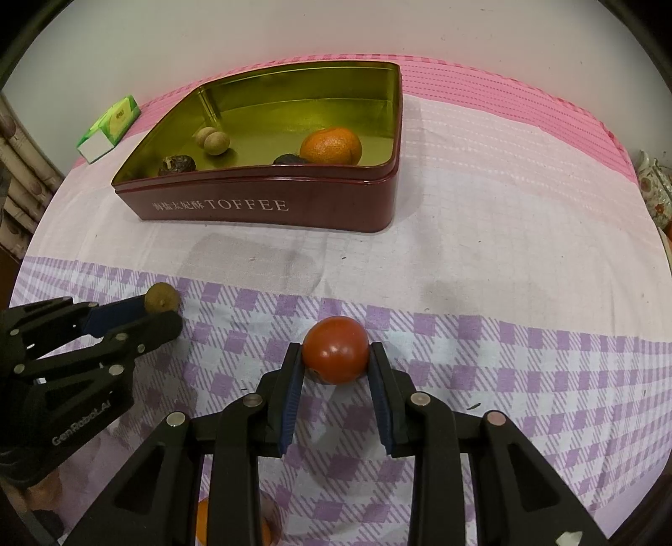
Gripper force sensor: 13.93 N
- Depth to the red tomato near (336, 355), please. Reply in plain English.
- Around 0.104 meters.
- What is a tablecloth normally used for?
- It is used to cover and protect a table.
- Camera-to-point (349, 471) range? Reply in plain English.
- Approximately 0.104 meters.
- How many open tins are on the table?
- There is one open tin on the table.
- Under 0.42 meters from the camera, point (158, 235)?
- yes
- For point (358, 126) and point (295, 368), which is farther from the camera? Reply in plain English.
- I think point (358, 126).
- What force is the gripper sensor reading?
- The gripper force sensor reads 13.93 N.
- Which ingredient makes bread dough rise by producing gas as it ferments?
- Yeast
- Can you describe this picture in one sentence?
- Black robotic grippers work over a table with a pink, white and purple checked cloth, one holding a small red tomato, near an open tin with a few small items inside.
